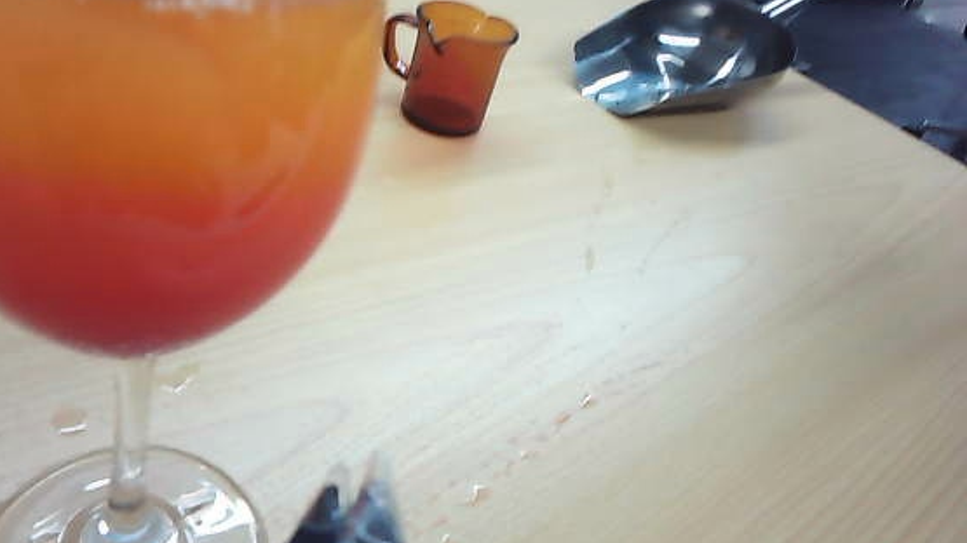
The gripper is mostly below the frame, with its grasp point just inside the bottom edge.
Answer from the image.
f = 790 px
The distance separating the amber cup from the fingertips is 351 mm.
